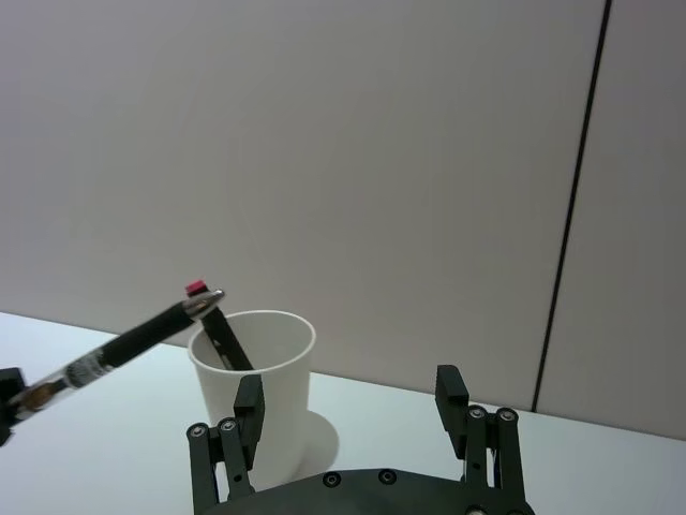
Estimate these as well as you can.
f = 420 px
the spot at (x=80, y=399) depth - 17.1 in
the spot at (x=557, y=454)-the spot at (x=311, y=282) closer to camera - the spot at (x=557, y=454)
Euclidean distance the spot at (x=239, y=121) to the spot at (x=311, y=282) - 6.6 in
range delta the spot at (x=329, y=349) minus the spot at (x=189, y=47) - 2.5 in
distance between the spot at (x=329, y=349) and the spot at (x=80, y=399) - 10.4 in
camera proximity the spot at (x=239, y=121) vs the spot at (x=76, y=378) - the spot at (x=76, y=378)
